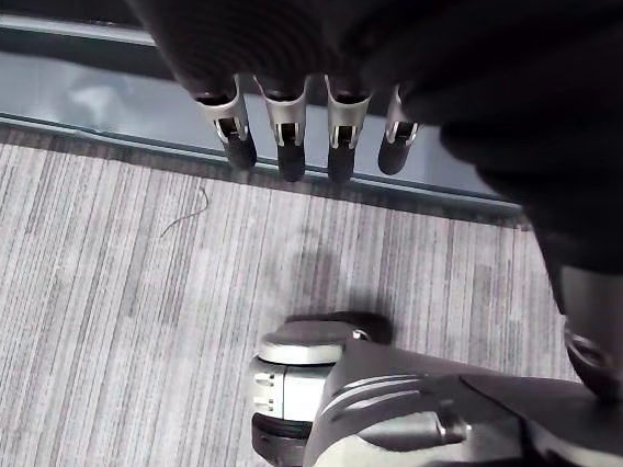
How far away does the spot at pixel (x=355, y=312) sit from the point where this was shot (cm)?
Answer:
55
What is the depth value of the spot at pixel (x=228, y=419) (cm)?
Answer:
52
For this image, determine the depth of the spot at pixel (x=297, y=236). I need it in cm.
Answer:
58
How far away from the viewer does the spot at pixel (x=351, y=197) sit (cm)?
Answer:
60
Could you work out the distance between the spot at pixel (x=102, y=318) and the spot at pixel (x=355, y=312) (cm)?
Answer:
42
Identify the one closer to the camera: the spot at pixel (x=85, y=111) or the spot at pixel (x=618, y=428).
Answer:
spot at pixel (x=618, y=428)
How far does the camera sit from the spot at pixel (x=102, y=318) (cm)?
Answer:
55
